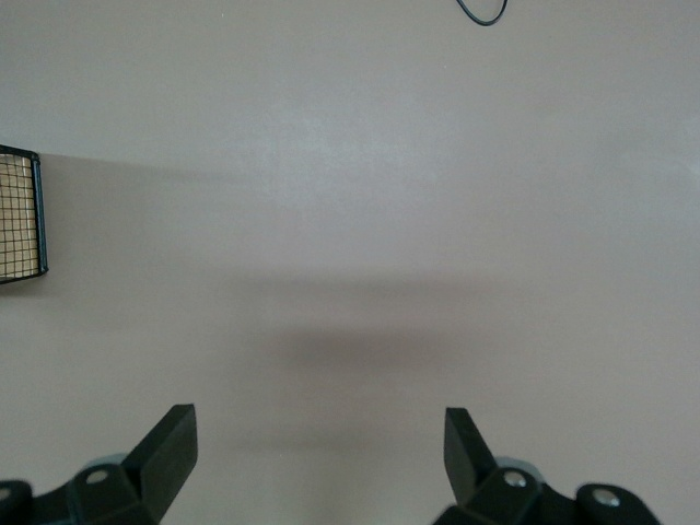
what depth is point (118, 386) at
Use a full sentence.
The estimated depth of point (118, 386) from the camera is 573 millimetres.
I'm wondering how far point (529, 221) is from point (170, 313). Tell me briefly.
The distance from point (170, 313) to point (529, 221) is 493 millimetres.
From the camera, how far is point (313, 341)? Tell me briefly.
The scene depth at point (313, 341) is 571 millimetres.
